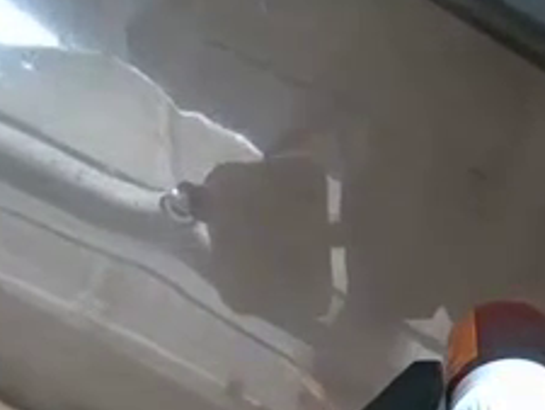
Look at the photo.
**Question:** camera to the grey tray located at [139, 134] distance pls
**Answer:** ~16.6 cm

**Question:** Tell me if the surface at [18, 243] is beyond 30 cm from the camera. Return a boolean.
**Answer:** false

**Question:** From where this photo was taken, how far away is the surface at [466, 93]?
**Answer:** ~15.0 cm

